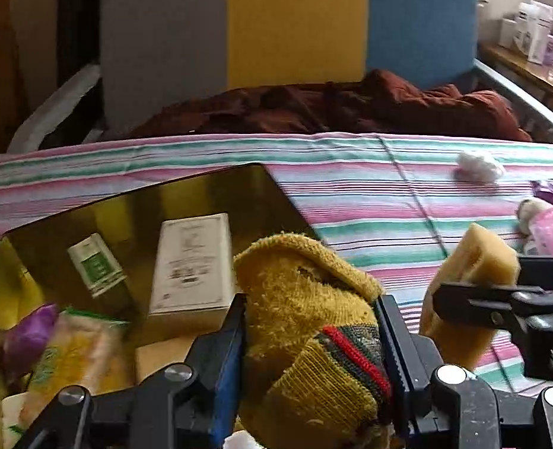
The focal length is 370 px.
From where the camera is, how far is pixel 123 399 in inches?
2.94

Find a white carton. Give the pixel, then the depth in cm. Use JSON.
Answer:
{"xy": [193, 262], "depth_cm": 25.3}

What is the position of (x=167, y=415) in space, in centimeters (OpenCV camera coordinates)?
(-2.3, 3.9, 6.6)

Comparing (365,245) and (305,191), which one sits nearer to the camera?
(365,245)

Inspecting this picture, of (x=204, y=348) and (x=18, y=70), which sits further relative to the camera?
(x=18, y=70)

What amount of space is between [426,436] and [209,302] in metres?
0.178

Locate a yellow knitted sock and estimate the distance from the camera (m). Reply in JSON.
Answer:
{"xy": [314, 363], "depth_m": 0.086}

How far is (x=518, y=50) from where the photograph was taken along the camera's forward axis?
1.056 m

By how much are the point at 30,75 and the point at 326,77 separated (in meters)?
1.151

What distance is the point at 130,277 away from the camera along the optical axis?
12.17 inches

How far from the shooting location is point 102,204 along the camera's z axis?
31.4 cm

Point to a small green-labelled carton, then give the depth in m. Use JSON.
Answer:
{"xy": [97, 268], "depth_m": 0.278}

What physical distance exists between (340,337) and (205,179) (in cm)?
27.4

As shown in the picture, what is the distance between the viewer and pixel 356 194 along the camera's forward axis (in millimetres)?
398

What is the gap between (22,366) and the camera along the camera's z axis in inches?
8.19

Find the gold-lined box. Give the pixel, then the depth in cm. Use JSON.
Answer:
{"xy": [219, 191], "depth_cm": 35.3}

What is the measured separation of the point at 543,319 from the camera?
0.086 metres

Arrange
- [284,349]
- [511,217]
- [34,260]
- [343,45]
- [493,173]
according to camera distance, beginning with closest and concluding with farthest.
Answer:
[284,349], [34,260], [511,217], [493,173], [343,45]

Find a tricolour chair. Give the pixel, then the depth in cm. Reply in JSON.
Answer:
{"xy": [291, 13], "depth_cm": 84.6}

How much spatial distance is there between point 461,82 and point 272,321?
3.680 ft

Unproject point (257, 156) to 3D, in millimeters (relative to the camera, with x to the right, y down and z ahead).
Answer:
(-25, -86, 459)

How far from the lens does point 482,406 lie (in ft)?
0.200
